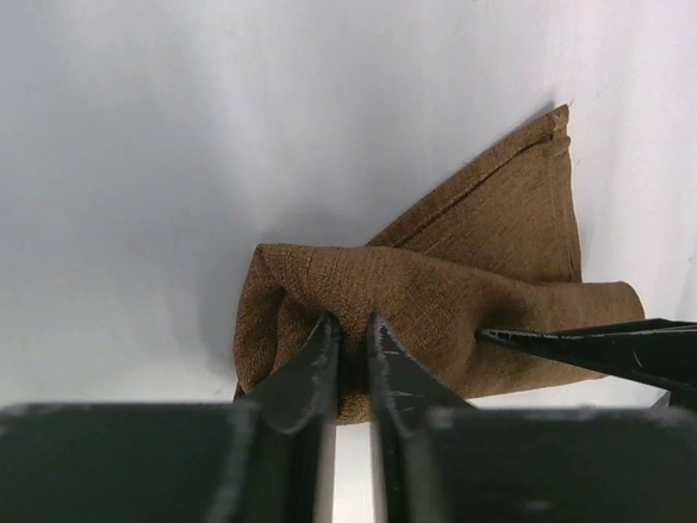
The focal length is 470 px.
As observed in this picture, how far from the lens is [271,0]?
4.81 inches

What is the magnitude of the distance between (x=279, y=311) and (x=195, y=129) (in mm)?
59

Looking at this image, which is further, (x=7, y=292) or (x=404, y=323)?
(x=404, y=323)

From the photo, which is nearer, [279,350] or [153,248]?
[153,248]

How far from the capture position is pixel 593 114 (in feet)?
0.75

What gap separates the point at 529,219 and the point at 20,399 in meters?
0.20

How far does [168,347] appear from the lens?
13.5 centimetres

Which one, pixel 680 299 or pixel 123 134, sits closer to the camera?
pixel 123 134

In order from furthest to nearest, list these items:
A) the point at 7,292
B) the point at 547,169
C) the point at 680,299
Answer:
1. the point at 680,299
2. the point at 547,169
3. the point at 7,292

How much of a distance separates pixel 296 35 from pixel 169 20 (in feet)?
0.11

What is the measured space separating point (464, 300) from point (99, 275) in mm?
122

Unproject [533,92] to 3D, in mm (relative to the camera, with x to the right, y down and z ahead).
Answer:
(77, -71, 195)

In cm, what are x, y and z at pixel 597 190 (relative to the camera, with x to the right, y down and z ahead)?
(13.6, -3.9, 25.4)

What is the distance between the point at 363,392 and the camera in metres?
0.14

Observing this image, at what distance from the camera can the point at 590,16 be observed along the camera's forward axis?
0.665ft

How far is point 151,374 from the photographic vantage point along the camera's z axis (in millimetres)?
135

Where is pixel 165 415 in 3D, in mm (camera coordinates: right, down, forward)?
(-14, 12, 36)

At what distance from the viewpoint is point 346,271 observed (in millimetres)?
140

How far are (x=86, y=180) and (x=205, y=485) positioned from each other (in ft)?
0.32

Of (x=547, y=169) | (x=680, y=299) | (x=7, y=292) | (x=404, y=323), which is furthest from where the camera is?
(x=680, y=299)

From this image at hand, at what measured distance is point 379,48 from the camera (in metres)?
0.15

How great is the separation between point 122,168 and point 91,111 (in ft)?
0.05

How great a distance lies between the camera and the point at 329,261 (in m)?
0.14
